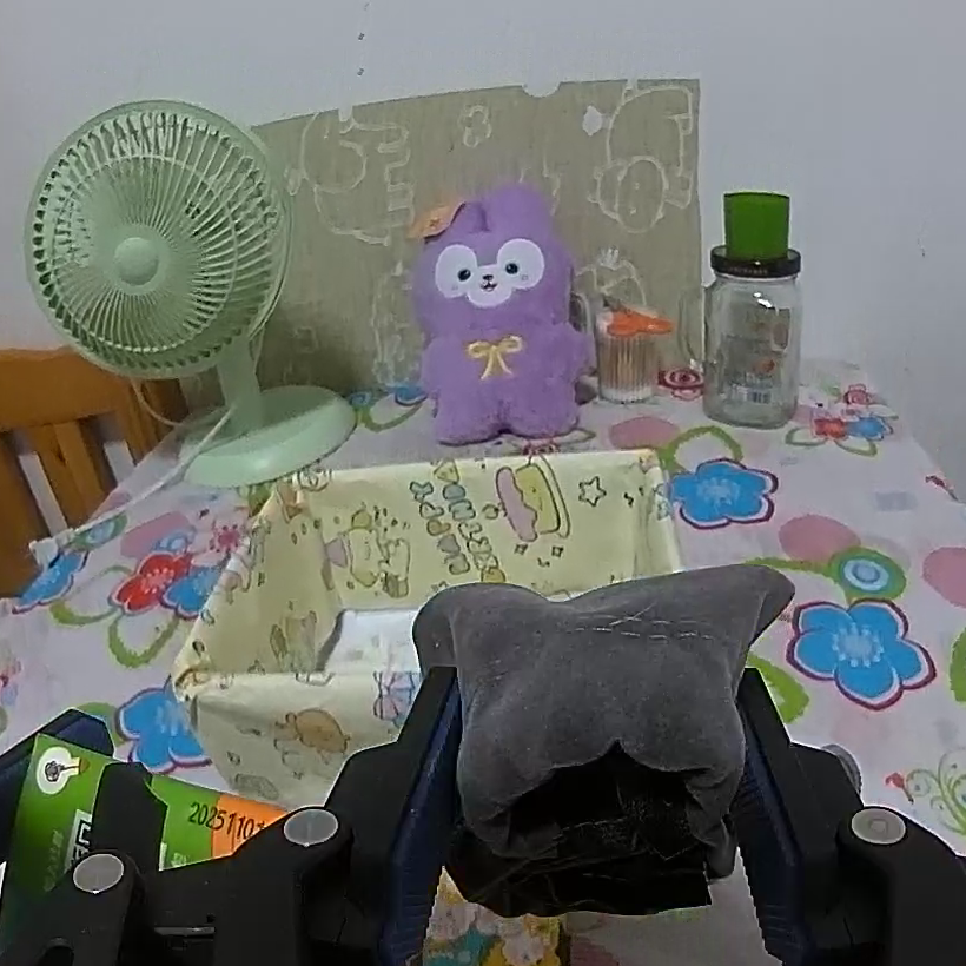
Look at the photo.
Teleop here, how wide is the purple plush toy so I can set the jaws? 0.124m.
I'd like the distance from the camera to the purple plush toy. 0.558m.
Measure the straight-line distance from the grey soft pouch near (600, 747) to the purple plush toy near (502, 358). 0.497m.
